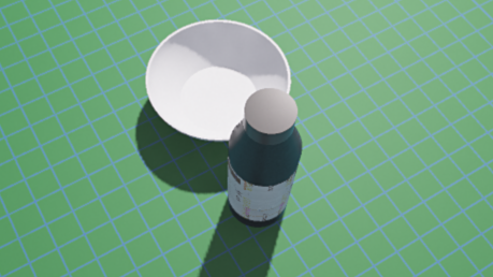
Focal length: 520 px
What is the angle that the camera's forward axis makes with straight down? 29 deg
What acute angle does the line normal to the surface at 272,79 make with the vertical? 50 deg
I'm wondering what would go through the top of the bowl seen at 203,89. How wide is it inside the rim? 11.2 cm
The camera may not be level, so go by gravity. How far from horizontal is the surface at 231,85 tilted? 0 deg
